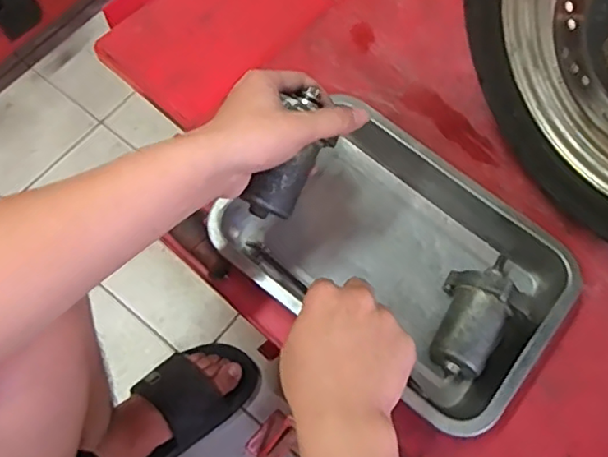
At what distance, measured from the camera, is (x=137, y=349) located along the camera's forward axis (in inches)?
34.04

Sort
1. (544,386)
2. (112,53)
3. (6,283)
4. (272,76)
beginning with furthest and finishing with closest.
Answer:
1. (112,53)
2. (544,386)
3. (272,76)
4. (6,283)

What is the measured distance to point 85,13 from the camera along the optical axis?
42.33 inches

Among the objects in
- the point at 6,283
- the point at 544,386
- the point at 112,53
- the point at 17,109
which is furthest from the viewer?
the point at 17,109

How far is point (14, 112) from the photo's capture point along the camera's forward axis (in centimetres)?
100.5

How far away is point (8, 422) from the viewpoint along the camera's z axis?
0.377 metres

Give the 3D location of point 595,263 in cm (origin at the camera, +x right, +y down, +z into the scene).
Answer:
(29.1, 3.5, 59.7)

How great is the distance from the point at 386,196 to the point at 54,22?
731mm

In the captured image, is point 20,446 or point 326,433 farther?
point 20,446

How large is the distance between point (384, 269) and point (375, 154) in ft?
0.371

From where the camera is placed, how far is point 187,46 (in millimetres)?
691

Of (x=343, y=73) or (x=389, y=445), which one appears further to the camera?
(x=343, y=73)

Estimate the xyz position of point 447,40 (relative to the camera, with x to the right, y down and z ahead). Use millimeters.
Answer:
(166, -217, 692)

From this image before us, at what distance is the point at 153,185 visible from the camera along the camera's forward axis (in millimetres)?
382

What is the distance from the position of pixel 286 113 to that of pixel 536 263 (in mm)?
306

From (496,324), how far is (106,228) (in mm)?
339

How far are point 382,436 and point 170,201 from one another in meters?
0.198

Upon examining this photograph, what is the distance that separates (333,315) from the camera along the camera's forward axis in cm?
40.3

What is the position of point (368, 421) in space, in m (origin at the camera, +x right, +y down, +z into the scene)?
(0.038, 0.115, 0.356)

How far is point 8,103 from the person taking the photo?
39.55 inches

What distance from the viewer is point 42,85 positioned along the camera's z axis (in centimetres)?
102.0

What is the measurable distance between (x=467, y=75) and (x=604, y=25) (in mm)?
227

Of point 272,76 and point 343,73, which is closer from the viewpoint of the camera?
point 272,76
